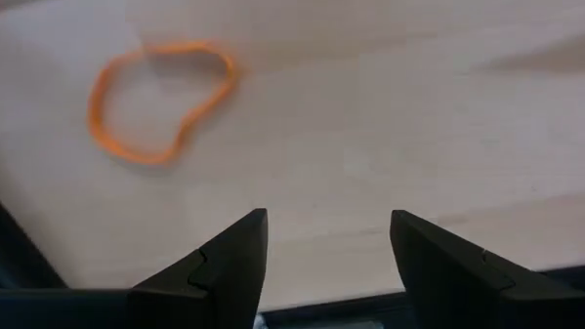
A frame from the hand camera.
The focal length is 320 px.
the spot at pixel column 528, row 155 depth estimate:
14.9 centimeters.
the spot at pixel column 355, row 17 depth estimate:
12.3 centimeters.
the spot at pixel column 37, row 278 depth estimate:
19.0 centimeters.
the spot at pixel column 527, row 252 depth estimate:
18.0 centimeters.
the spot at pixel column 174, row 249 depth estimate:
19.0 centimeters.
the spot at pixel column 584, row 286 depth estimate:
18.7 centimeters.
